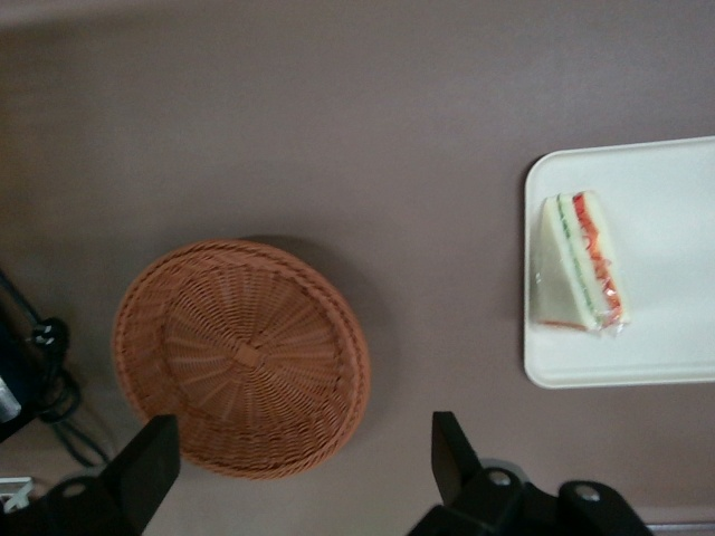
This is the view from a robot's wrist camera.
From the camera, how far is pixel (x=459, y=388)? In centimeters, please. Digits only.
52.1
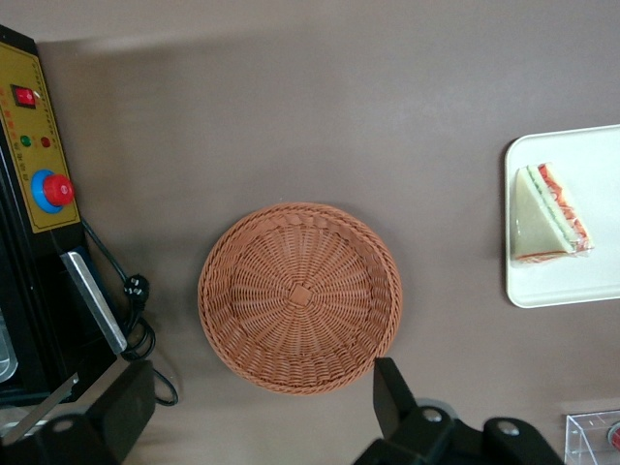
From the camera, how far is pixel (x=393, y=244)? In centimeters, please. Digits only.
57.8
